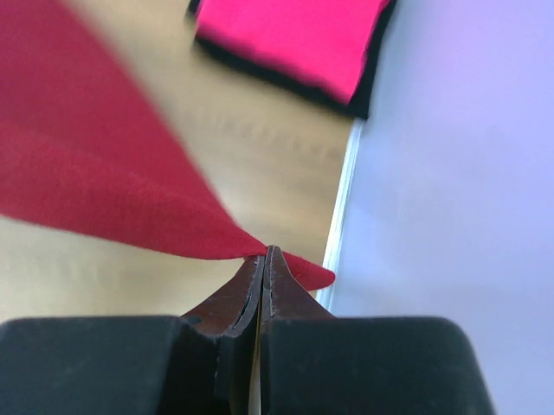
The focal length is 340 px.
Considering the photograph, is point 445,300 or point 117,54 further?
point 117,54

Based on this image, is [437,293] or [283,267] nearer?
[283,267]

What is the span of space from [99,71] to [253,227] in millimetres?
258

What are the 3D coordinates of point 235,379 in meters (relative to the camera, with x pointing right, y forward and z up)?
(-0.007, 0.056, -0.028)

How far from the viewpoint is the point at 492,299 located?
25.4 centimetres

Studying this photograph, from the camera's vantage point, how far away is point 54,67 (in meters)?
0.358

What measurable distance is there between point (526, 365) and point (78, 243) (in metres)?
0.430

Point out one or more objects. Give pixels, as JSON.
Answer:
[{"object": "cloth", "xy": [104, 190]}]

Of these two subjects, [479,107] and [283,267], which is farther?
[479,107]

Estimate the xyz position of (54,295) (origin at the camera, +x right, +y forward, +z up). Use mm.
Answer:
(-250, 378, -95)

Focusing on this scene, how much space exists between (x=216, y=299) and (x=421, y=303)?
0.954 ft

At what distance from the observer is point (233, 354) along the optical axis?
0.157 ft

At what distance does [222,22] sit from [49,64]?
0.623ft

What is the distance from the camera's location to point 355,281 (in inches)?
17.61

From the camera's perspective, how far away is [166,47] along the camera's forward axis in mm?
429

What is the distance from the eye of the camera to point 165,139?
41.4 centimetres

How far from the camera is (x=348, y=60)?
440 mm

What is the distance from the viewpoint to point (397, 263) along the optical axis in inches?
14.79
